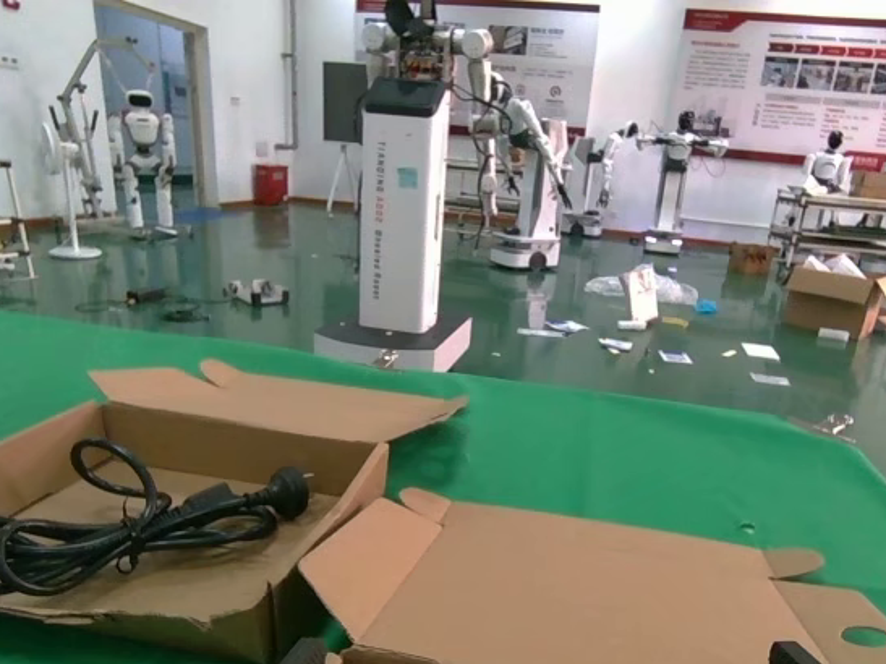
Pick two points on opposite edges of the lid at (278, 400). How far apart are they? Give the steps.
True span ≈ 30.9 cm
Opposite edges: (91, 372), (432, 423)
Span in the image = √((432 - 91)² + (423 - 372)²) = 345 px
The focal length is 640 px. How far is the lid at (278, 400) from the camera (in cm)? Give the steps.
Distance = focal length · true span / span in the image = 640 · 30.9 / 345 = 57.3 cm
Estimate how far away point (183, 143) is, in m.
6.086
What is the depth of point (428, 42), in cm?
236.8
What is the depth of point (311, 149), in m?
6.782
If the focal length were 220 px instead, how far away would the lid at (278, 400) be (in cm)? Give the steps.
Distance = focal length · true span / span in the image = 220 · 30.9 / 345 = 19.7 cm
